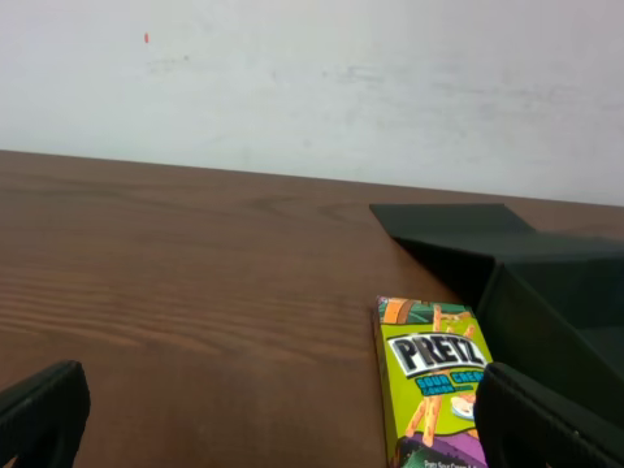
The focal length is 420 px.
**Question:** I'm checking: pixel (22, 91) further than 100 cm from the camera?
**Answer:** No.

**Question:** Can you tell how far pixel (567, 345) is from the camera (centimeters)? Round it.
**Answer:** About 27 cm.

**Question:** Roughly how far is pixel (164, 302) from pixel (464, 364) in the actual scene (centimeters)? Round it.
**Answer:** I get 24 cm.

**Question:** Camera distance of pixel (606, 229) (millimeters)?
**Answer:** 584 mm from the camera.

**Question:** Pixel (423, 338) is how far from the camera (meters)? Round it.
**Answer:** It's roughly 0.31 m from the lens.

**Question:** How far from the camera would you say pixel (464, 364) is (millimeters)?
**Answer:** That's 291 mm.

